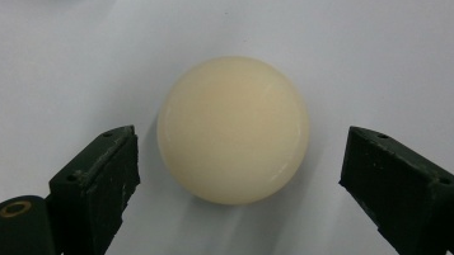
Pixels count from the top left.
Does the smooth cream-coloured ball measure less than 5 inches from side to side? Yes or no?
Yes
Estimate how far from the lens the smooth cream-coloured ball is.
4 inches
